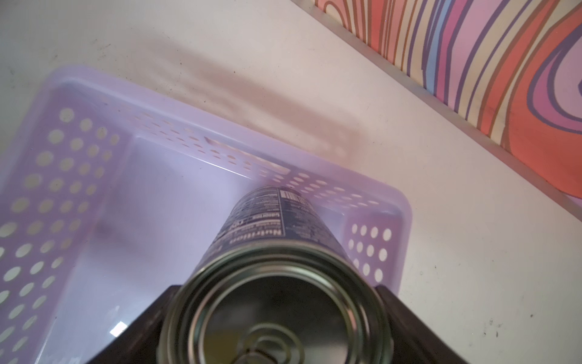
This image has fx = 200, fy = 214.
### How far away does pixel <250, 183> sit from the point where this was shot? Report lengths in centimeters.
Estimated at 21.2 cm.

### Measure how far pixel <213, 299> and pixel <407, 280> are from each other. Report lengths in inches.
My estimate is 9.7 in.

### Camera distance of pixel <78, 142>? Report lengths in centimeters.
Pixel <78, 142> sits about 15.4 cm away.

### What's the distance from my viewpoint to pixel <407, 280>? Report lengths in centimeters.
Pixel <407, 280> sits about 23.2 cm away.

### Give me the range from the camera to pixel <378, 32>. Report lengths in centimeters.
Pixel <378, 32> sits about 26.1 cm away.

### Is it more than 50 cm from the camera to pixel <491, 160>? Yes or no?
No

